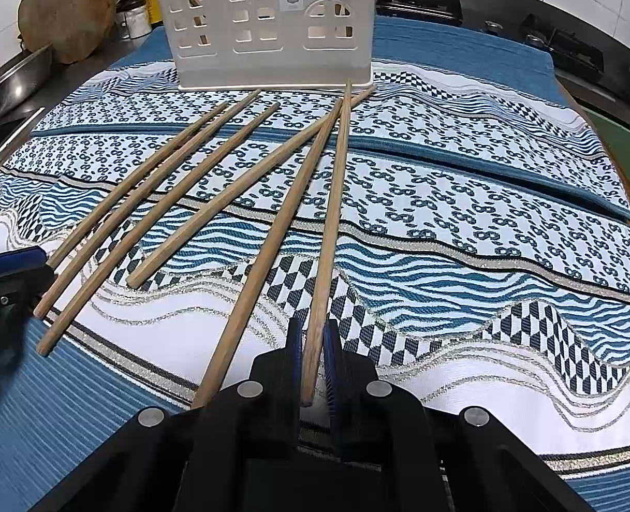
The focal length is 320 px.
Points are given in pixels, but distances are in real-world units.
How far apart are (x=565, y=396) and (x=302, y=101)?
265 mm

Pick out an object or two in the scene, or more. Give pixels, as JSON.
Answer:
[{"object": "round wooden block", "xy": [64, 12]}, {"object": "steel bowl", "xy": [15, 82]}]

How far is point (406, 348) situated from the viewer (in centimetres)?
12.6

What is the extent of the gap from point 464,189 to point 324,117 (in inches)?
4.33

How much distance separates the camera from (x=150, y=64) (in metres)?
0.34

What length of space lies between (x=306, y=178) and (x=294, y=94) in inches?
4.31

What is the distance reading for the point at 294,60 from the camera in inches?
9.12

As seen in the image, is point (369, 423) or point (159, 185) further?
point (159, 185)

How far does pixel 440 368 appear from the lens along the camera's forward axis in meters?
0.12

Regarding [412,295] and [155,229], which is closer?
[412,295]

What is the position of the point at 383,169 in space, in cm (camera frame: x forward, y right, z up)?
(18.8, 4.2, 5.3)

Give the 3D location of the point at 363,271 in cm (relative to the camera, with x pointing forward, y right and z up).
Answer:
(14.8, 2.3, -0.7)

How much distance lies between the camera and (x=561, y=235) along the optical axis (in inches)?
6.06

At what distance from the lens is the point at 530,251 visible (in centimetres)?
14.8

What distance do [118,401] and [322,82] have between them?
27.2cm

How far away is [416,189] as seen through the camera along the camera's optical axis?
0.575 feet

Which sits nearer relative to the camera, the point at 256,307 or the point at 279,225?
the point at 256,307

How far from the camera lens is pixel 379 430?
7.0 cm
